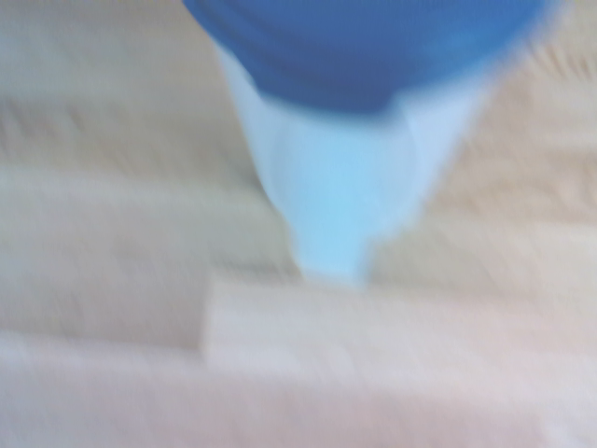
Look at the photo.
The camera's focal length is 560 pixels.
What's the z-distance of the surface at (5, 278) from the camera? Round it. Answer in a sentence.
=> Seen from the camera, the surface at (5, 278) lies at a depth of 35 cm.
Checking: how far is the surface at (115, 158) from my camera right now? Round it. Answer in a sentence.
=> The distance from the camera to the surface at (115, 158) is 37 cm.
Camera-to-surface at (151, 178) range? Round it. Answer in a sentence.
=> The range from the camera to the surface at (151, 178) is 37 cm.
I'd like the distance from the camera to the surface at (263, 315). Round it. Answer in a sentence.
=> The surface at (263, 315) is at a depth of 35 cm.
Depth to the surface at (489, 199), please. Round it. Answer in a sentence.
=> The camera is separated from the surface at (489, 199) by 36 cm.
